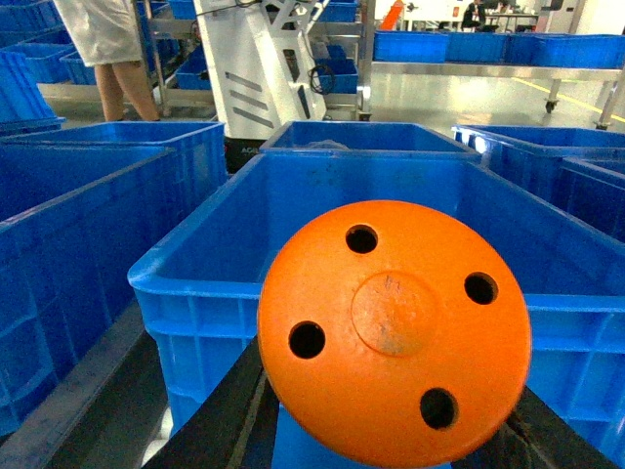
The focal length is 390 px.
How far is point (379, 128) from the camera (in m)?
1.042
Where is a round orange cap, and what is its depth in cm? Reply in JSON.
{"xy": [393, 317], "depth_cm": 6.3}
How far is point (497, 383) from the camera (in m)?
0.064
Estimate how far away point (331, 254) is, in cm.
6.8
